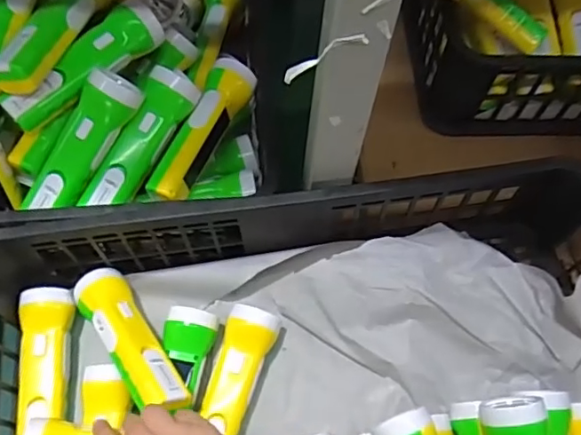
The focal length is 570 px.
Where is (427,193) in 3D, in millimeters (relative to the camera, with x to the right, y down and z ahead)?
(134, -24, 562)

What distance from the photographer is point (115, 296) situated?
58.4cm

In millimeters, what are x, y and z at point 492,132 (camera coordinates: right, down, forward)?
(264, -111, 749)

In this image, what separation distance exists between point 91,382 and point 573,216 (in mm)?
502

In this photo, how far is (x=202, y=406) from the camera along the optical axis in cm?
56.0

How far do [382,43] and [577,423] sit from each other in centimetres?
40.8

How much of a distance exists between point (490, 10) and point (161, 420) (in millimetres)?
540

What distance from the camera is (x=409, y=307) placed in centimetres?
58.5

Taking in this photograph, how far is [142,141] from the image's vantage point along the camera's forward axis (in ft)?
1.887

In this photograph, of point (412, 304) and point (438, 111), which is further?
point (438, 111)

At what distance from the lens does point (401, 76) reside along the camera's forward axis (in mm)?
790

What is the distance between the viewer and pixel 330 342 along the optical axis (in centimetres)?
59.3

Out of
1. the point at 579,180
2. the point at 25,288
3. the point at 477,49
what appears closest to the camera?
the point at 579,180

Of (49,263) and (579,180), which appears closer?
(579,180)

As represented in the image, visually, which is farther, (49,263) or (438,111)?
(438,111)

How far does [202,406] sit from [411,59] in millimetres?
550

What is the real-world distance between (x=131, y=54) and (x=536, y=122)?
0.513 m

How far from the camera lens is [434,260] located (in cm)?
60.3

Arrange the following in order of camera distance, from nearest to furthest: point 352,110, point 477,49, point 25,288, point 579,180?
point 352,110 < point 579,180 < point 25,288 < point 477,49

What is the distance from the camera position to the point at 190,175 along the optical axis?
23.03 inches

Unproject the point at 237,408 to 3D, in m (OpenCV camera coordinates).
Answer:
(-0.051, 0.185, 0.555)

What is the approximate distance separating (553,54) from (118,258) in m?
0.541

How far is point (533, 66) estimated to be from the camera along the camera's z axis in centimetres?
67.3
